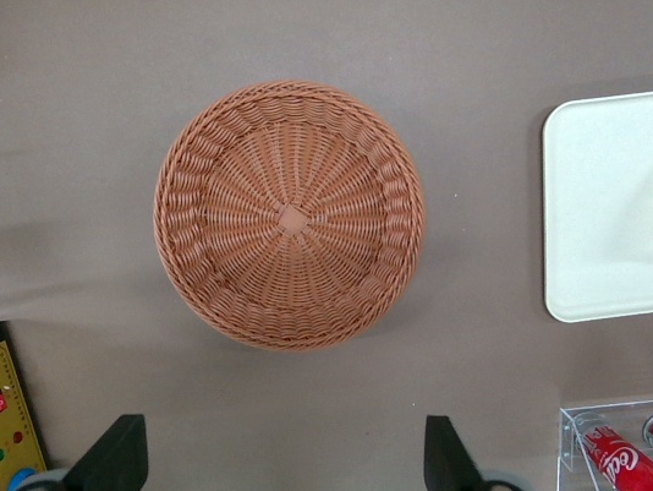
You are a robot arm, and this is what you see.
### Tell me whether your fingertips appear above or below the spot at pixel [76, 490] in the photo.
above

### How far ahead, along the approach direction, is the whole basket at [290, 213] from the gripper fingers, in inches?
16.0

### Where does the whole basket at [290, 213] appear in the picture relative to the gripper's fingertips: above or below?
above

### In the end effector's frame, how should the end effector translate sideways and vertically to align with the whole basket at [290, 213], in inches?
left 1.0, then up 2.1

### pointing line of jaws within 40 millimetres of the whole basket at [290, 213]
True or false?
false

